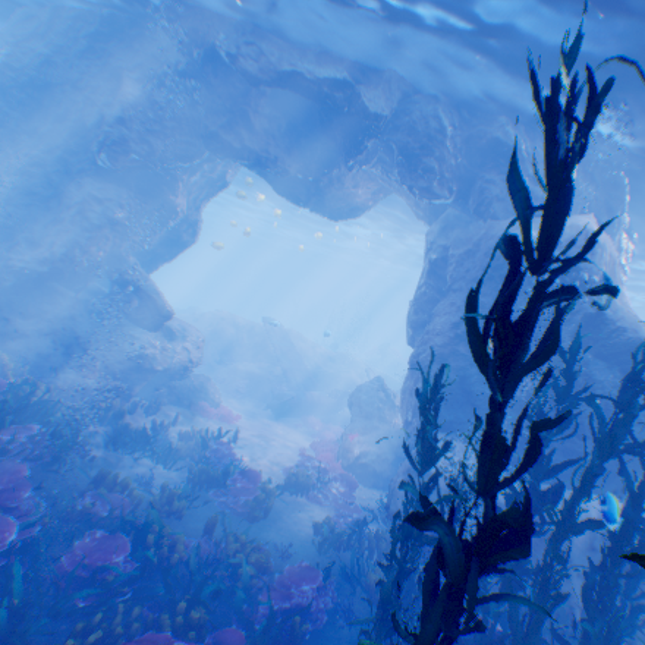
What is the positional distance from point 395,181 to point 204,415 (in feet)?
40.2

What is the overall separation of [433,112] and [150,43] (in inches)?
374

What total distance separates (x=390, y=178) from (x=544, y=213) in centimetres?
1447

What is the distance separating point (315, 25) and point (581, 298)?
32.0ft

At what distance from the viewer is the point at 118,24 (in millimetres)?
16391

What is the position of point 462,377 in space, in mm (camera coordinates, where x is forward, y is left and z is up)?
(13538, -4237, -1682)

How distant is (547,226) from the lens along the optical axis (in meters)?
2.99

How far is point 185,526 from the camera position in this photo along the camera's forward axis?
11.1 m

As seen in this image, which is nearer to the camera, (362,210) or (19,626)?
(19,626)

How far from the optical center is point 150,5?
14.9 m

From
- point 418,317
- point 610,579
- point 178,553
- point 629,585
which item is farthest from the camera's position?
point 418,317

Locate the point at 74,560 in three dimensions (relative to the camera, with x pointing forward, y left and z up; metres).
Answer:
(8.27, 4.18, -4.11)

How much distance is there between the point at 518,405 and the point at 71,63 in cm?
1802

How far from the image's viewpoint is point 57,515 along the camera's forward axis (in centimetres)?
973

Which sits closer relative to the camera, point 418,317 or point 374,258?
point 418,317

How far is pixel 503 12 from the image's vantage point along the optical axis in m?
9.76

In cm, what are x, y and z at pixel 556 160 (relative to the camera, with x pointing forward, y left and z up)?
(286, -147, 100)

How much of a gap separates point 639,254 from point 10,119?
26864 millimetres

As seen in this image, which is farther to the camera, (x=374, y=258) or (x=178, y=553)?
(x=374, y=258)

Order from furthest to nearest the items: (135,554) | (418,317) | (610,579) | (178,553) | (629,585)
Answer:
(418,317) > (178,553) > (135,554) > (629,585) > (610,579)

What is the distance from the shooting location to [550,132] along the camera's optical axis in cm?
293

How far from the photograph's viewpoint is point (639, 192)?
15.4 m

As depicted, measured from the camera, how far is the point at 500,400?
10.5 ft
